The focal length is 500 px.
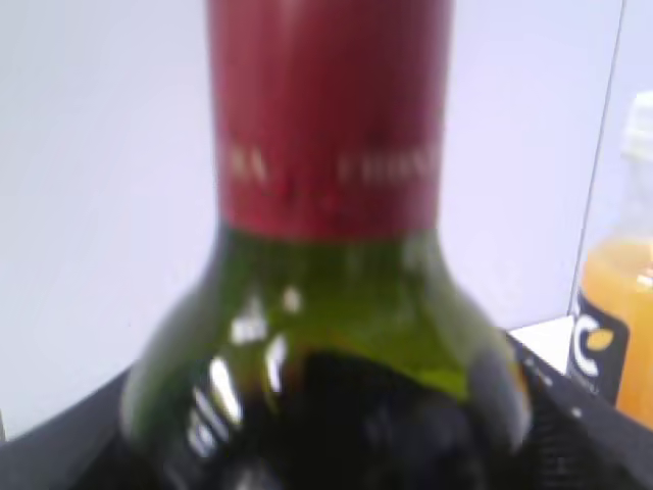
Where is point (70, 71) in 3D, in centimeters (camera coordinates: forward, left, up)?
(22.3, 11.4, 7.0)

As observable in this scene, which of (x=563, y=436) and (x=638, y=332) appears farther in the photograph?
(x=638, y=332)

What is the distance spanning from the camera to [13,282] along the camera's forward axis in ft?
0.786

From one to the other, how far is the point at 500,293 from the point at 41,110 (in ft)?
1.019

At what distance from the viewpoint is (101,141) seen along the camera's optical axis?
0.236 meters

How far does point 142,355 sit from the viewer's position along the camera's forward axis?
0.899 feet

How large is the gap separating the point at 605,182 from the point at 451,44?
18.0cm

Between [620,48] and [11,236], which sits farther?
[620,48]

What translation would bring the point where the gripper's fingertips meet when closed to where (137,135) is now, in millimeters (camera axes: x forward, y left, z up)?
(122, 94, 78)

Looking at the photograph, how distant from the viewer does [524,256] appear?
0.371 m

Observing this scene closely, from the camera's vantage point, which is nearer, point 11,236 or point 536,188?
point 11,236

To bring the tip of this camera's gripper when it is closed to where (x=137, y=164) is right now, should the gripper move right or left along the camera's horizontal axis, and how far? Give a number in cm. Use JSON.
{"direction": "left", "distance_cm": 9.6}

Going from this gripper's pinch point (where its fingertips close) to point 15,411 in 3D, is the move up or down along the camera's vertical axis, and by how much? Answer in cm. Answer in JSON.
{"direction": "down", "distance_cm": 6.0}

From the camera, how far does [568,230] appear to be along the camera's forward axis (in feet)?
1.256

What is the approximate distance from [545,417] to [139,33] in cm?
22.5

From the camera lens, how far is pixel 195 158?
0.839 feet

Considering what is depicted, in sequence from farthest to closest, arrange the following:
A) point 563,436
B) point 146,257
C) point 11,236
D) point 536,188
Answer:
point 536,188
point 146,257
point 11,236
point 563,436

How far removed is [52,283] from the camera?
0.808ft

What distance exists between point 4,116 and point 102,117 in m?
0.039

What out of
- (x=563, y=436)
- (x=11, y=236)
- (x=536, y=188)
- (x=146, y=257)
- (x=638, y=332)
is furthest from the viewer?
(x=536, y=188)

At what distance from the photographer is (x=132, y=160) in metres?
0.244

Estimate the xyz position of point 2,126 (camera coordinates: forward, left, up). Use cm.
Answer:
(21.9, 14.2, 4.5)

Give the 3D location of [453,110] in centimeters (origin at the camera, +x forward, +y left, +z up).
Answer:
(30.8, -7.6, 7.3)

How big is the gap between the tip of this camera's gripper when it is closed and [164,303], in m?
0.178

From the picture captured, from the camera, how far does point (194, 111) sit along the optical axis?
0.249 m

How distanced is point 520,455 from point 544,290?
12.79 inches
